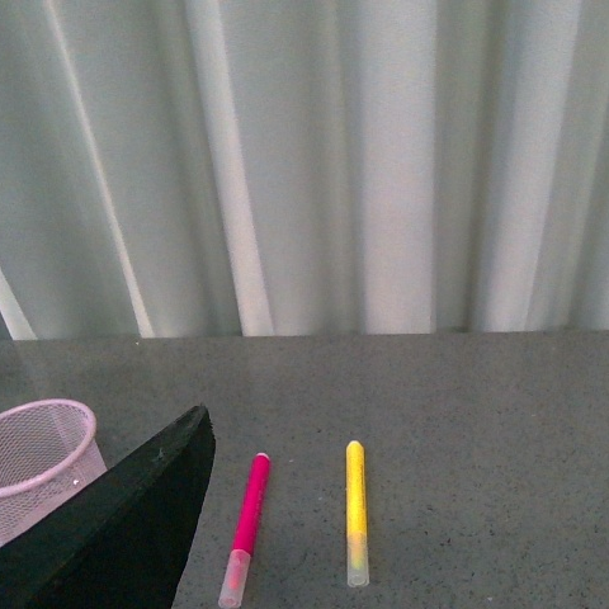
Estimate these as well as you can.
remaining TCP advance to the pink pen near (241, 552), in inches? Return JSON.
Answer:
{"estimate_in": 6.0}
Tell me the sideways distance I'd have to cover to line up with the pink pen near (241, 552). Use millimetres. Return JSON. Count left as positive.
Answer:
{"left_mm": 103}
